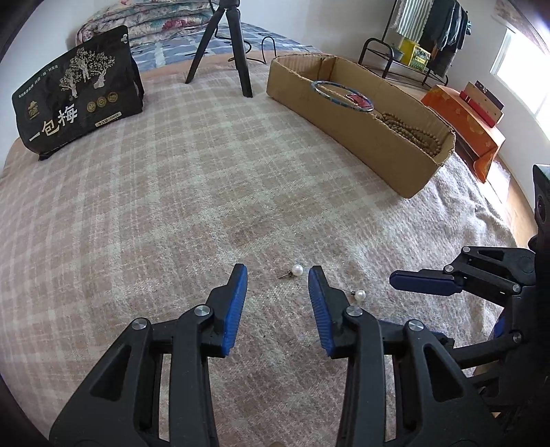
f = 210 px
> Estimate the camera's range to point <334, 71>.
about 32.6 centimeters
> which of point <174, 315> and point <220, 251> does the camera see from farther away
point <220, 251>
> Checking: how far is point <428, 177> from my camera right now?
about 17.2 centimeters
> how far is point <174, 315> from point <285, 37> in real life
about 105.7 centimeters
